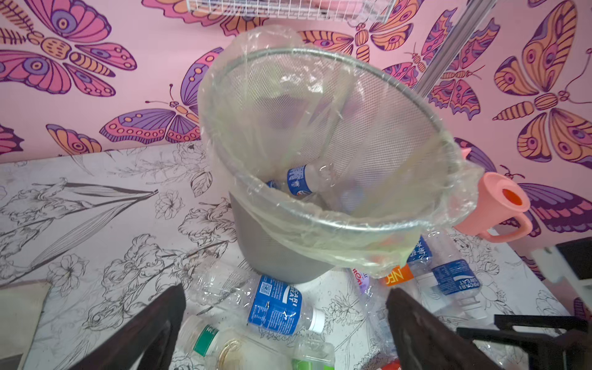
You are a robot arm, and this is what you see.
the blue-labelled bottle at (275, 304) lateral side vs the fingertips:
Left.
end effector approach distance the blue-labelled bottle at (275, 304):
0.133 meters.
